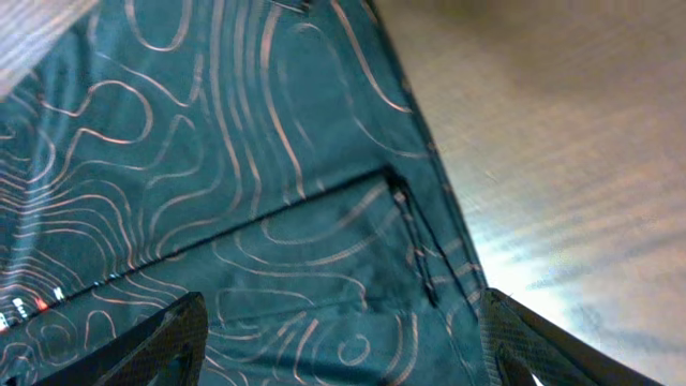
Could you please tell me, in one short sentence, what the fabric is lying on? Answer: The fabric is lying on a brown, wood-look surface.
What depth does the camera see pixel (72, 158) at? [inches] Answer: 9.9
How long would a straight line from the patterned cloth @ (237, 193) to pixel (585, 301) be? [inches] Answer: 8.0
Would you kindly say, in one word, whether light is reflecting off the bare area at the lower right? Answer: Yes
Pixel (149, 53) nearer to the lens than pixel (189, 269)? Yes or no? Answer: Yes
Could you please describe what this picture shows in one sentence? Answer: A dark teal cloth item with pale, wavy contour-like lines is spread on a brown, wood-look surface, with two dark gripper fingers at the bottom of the view.
